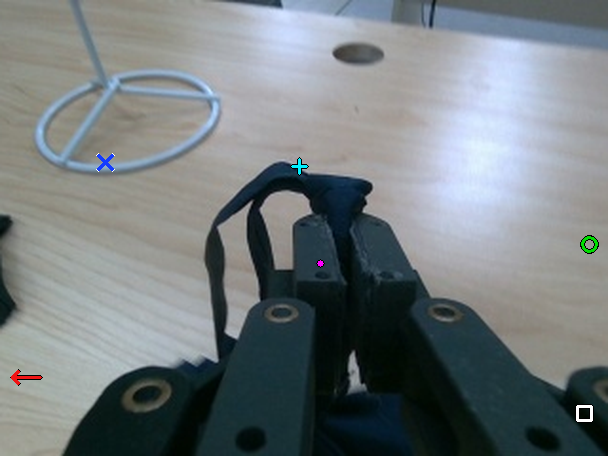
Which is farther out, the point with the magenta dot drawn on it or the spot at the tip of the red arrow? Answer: spot at the tip of the red arrow
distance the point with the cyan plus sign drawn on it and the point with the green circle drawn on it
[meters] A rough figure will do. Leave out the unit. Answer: 0.18
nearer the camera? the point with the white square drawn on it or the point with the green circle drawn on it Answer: point with the white square drawn on it
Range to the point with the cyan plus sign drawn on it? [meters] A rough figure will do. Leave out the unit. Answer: 0.28
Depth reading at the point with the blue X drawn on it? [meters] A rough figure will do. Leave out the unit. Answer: 0.28
